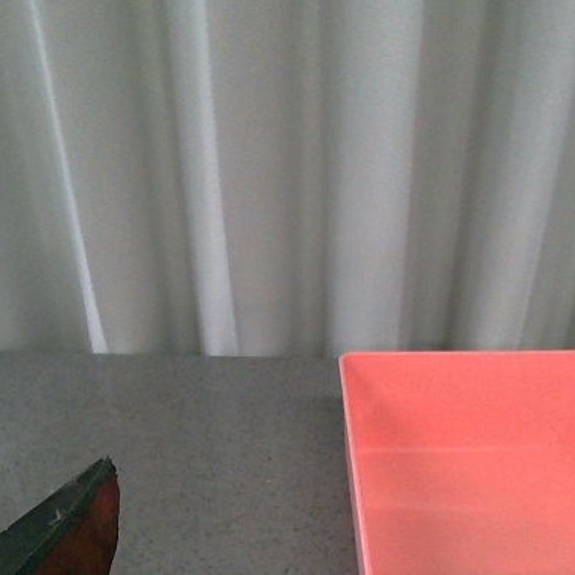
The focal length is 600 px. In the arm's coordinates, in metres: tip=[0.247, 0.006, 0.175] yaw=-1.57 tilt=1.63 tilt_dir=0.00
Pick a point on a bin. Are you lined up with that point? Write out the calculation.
Bin: pixel (502, 520)
Going straight down, the gripper lands: below the image
Offset right in the image ~ 0.142 m
Offset up in the image ~ 0.284 m
Image right, in the arm's axes = (cos(yaw), sin(yaw)) = (cos(-1.57), sin(-1.57)) = (0.001, -1.000)
Image up, in the arm's axes = (-sin(yaw), cos(yaw)) = (1.000, 0.001)
Move = offset right * image right + offset up * image up = 0.142 * (0.001, -1.000) + 0.284 * (1.000, 0.001) = (0.284, -0.142) m
Goal = tip + move = (0.247, 0.006) + (0.284, -0.142) = (0.531, -0.136) m
Length of the move = sqrt(0.284**2 + (-0.142)**2) = 0.318 m
Lined up (within 0.02 m)? 0.318 >= 0.02, so no
